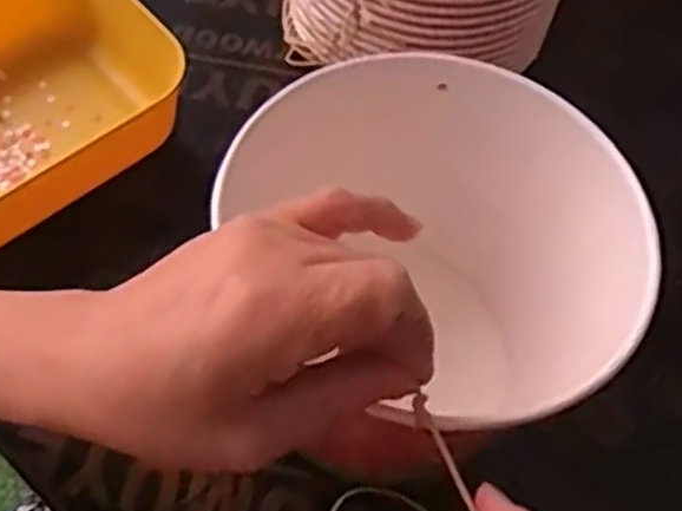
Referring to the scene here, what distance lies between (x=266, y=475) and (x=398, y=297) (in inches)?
7.55

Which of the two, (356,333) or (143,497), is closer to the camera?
(356,333)

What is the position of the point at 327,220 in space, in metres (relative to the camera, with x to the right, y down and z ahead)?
(-0.006, -0.013, 0.302)

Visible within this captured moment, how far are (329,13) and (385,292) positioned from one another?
0.292 m

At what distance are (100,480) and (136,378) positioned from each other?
0.175 m

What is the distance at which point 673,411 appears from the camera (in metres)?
0.478

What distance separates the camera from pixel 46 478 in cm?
39.9

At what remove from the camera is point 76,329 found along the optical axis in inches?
10.45

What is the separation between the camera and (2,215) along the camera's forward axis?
1.341 ft

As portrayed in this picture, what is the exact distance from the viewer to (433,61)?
37.8 cm

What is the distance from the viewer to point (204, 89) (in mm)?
525

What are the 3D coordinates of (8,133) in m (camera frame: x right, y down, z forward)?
(-0.197, -0.072, 0.483)

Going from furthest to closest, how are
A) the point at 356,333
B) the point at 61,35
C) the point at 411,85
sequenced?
the point at 61,35 > the point at 411,85 > the point at 356,333

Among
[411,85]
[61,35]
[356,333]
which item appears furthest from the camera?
[61,35]

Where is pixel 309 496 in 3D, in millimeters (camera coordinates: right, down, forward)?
(-16, 113, 407)

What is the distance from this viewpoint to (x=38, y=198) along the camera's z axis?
16.71 inches

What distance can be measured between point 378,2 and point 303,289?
0.908 feet

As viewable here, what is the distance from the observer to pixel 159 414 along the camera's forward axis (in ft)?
0.812

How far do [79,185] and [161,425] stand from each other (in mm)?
234

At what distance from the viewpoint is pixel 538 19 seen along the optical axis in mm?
537

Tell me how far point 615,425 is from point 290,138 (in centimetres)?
23.7

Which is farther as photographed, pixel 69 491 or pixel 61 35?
pixel 61 35
